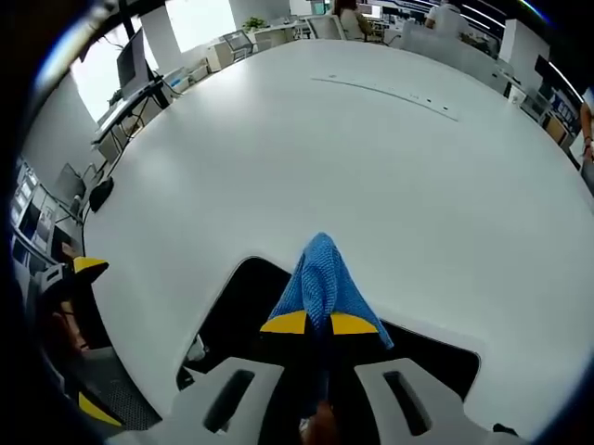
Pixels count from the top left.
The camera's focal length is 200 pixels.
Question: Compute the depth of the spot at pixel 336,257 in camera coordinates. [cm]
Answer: 11.3 centimeters

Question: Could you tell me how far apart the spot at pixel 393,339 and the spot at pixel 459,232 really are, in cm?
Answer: 11.8 centimeters

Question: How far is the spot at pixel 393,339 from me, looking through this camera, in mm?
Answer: 112 millimeters

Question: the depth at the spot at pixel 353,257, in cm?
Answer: 14.8 centimeters

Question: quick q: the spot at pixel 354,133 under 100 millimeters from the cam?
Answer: no

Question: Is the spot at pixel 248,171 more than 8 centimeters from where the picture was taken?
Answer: yes

